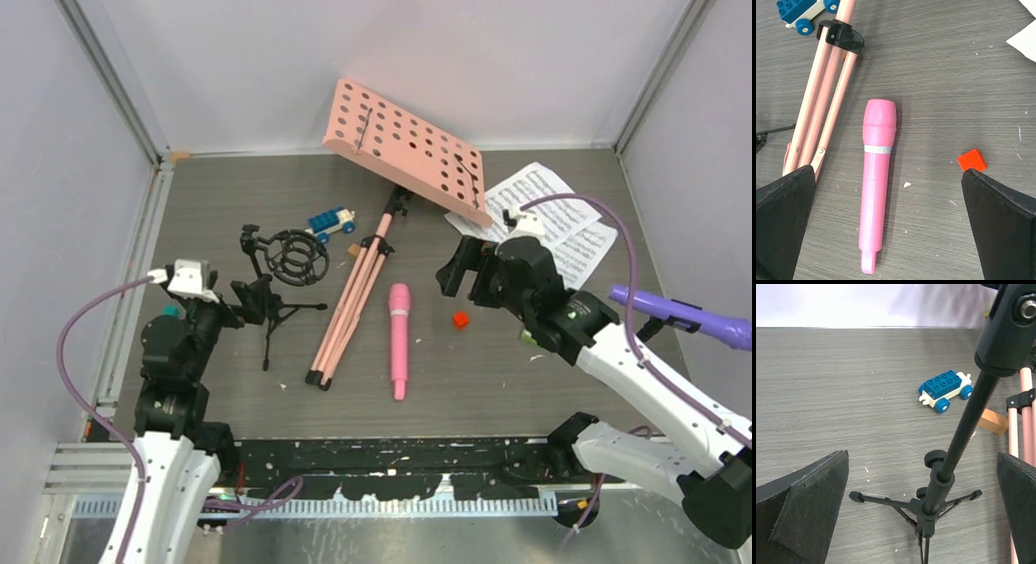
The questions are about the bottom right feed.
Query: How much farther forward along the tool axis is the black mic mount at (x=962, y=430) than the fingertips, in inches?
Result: 0.6 in
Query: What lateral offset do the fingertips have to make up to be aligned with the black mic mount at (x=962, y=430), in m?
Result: 0.024 m right
